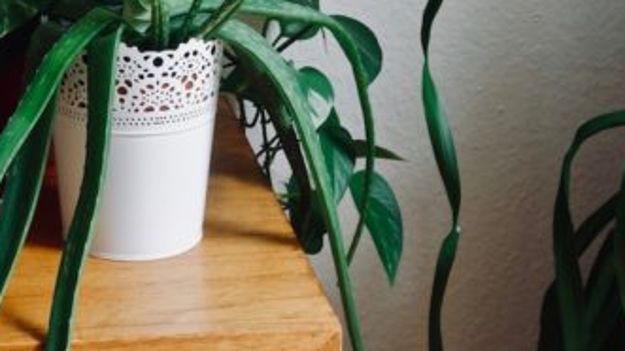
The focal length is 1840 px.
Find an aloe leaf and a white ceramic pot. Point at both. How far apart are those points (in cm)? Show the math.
Aloe leaf: at (65, 319), depth ≈ 110.5 cm
White ceramic pot: at (146, 150), depth ≈ 121.0 cm
Offset in the image plane ≈ 10.1 cm
Depth offset = 121.0 - 110.5 = 10.5 cm
Distance = sqrt(offset in the image plane^2 + depth offset^2) = sqrt(10.1^2 + 10.5^2) = 14.6 cm
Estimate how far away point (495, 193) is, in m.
1.648
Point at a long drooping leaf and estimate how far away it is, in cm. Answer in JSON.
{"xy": [450, 151], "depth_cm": 138.6}
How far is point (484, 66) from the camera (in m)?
1.625
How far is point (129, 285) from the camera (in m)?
1.200
